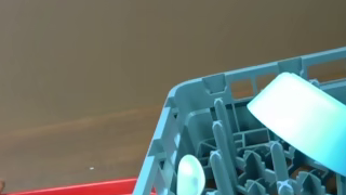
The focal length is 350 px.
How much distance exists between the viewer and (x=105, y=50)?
0.64 meters

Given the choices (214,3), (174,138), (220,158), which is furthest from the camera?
(214,3)

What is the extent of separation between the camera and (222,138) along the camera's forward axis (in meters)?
0.35

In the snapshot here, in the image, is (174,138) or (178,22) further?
(178,22)

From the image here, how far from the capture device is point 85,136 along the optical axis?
64.5cm

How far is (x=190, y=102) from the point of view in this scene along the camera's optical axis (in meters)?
0.45

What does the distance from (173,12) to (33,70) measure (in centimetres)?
30.2

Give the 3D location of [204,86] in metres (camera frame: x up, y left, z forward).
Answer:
(0.014, -0.041, 0.442)

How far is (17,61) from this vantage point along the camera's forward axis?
69.5 centimetres

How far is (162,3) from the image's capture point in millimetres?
584

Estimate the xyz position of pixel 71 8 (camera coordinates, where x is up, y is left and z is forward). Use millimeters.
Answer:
(152, 173, 625)

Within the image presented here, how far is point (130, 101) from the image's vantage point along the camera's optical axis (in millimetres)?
675

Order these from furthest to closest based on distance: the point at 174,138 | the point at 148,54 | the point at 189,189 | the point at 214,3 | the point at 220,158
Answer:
the point at 148,54
the point at 214,3
the point at 174,138
the point at 189,189
the point at 220,158

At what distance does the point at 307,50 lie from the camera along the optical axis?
0.56 meters

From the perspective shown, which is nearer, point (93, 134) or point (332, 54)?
point (332, 54)

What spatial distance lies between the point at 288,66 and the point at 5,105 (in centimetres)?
58.7

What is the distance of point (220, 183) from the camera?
305 millimetres

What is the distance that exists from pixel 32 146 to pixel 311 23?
538mm

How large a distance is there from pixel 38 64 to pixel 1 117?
165mm

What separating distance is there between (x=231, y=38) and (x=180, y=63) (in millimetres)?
100

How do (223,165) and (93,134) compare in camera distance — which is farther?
(93,134)

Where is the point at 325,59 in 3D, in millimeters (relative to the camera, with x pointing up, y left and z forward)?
(45, -181, 401)

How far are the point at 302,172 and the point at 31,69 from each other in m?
0.55
